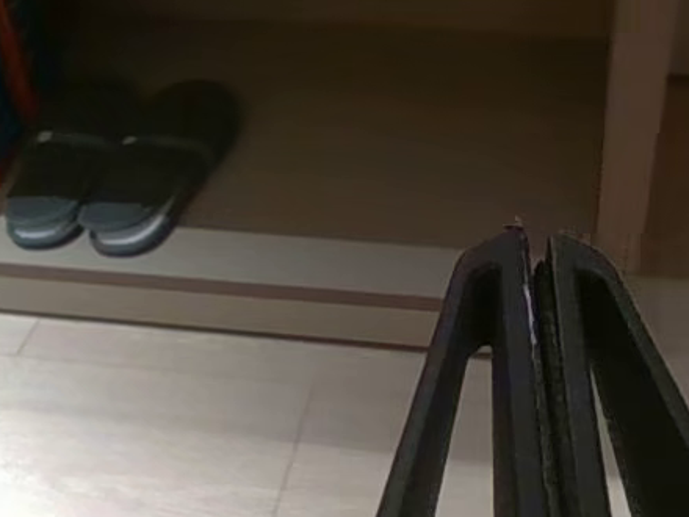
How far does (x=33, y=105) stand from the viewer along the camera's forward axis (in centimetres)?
120.5

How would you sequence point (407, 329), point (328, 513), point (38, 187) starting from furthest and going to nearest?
point (38, 187) > point (407, 329) > point (328, 513)

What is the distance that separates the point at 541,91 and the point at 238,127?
355 millimetres

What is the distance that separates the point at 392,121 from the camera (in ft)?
3.89

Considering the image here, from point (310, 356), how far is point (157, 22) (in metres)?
0.58

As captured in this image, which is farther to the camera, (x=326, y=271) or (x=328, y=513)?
(x=326, y=271)

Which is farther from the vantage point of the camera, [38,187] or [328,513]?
[38,187]

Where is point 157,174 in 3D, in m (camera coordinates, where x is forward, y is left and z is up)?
(1.093, 0.192, 0.086)

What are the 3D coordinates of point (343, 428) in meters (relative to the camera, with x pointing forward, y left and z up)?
(0.955, 0.000, -0.159)

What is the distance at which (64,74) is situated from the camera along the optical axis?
1.29 metres

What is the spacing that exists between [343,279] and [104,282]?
24.3 cm

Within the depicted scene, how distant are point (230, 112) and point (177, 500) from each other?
18.62 inches

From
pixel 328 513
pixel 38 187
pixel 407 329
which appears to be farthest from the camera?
pixel 38 187

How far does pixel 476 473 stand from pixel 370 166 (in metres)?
0.40

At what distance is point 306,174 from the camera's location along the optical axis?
44.36 inches

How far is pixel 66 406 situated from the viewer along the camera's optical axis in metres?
1.01

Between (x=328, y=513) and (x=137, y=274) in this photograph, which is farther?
(x=137, y=274)

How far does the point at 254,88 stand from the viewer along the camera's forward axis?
1257 mm

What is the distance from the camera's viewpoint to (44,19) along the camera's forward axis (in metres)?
1.25

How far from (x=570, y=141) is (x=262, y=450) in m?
0.48

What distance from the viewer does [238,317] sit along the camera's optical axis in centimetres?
103.9

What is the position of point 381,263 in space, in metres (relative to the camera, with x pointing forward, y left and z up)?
(1.007, -0.038, -0.006)

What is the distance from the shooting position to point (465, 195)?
1074 millimetres
